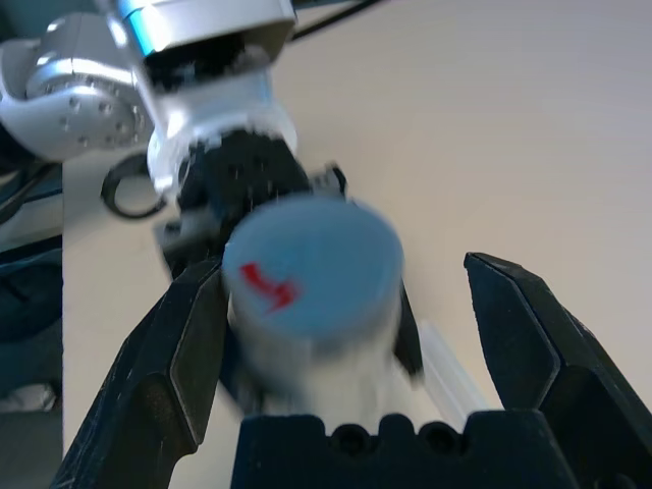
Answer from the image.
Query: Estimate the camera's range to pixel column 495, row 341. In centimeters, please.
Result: I'd estimate 10.3 cm.
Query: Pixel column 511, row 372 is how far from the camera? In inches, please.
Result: Roughly 3.7 in from the viewpoint.
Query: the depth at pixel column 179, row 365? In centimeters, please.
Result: It's 8.0 cm away.
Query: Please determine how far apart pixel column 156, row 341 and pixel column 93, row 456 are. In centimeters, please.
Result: 2.4 cm
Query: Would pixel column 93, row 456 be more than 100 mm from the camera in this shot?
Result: no
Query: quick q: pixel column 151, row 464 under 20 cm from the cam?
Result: yes
